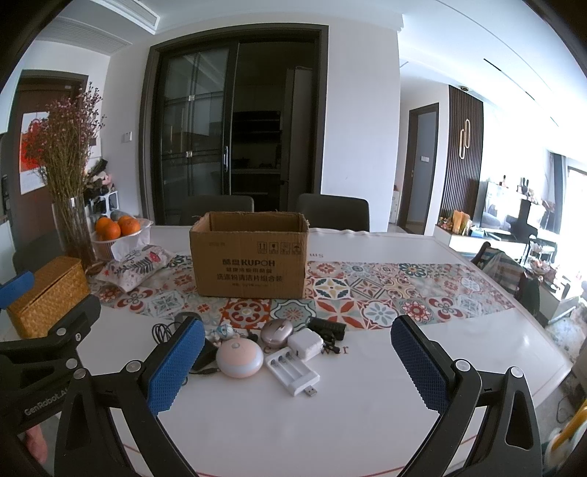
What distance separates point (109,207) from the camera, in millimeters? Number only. 1494
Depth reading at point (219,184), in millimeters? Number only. 1739
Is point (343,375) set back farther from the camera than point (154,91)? No.
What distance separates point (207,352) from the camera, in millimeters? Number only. 292
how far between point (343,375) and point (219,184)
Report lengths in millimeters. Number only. 1773
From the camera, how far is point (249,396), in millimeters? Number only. 258
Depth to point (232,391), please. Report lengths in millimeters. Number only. 263
